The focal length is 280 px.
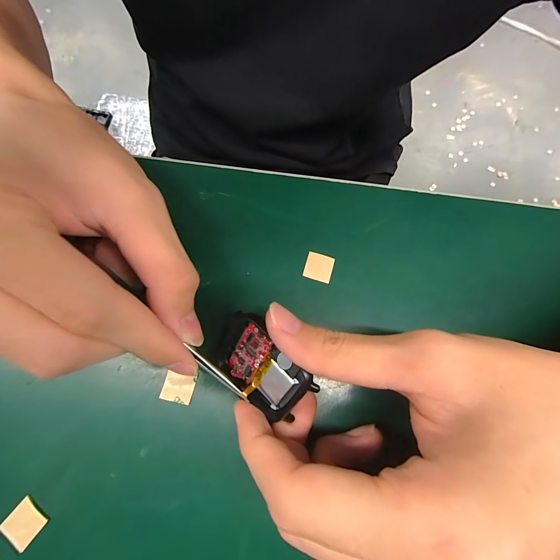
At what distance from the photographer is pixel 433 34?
0.20 m

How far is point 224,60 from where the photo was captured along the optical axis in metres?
0.28

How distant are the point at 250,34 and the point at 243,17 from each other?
1.3 cm

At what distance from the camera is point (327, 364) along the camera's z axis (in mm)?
106

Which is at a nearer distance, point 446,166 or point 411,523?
point 411,523

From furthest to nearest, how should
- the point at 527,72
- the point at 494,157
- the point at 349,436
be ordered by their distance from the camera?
the point at 527,72 > the point at 494,157 > the point at 349,436

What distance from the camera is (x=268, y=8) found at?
9.21 inches

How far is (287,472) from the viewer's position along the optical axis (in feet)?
0.31

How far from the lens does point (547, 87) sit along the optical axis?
1180 mm

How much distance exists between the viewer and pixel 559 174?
105.0 centimetres

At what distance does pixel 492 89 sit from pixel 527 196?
48.5 centimetres

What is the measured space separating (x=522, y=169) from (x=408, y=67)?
1151mm

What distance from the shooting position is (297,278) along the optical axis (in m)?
0.16

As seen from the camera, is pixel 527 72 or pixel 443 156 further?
pixel 527 72

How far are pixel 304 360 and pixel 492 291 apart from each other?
0.403ft

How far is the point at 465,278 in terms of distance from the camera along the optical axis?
162 millimetres

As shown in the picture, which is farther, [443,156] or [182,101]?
[443,156]

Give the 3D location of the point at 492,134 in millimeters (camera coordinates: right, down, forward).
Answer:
(820, -562, 1082)

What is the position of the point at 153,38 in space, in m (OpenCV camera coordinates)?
(-0.133, -0.253, 0.294)

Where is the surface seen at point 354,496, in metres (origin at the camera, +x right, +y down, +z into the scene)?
(0.021, 0.062, 0.080)

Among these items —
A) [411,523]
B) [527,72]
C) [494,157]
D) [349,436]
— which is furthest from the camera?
[527,72]

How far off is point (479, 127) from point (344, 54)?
3.870 ft

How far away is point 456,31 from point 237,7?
0.18 metres
